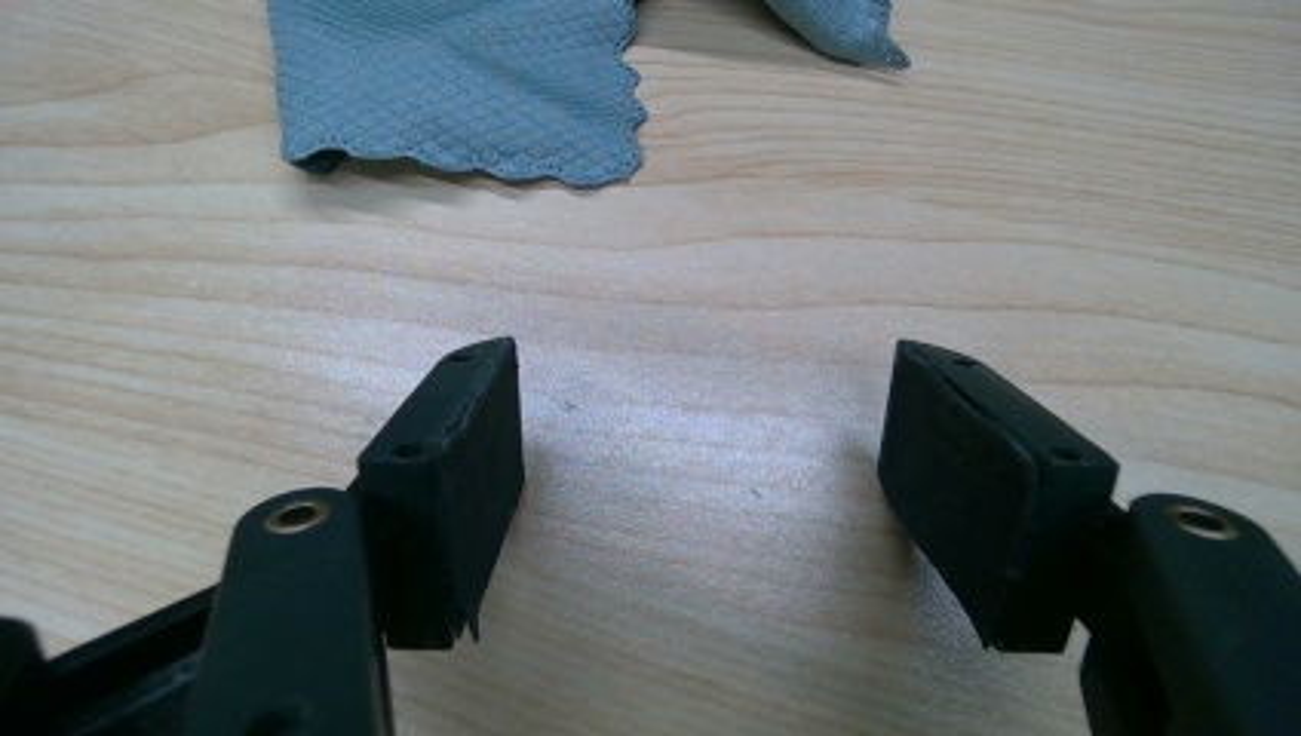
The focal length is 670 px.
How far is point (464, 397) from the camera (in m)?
0.076
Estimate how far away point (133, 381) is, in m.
0.114
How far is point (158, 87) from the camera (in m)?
0.151
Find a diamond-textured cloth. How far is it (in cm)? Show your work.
Pixel: (467, 84)
Edges: (277, 93), (633, 93)
Size in the image = 633 − 277 = 356 px
Actual size ≈ 7.4 cm
Distance from the camera = focal length × actual size / size in the image = 670 × 7.4 / 356 = 13.9 cm
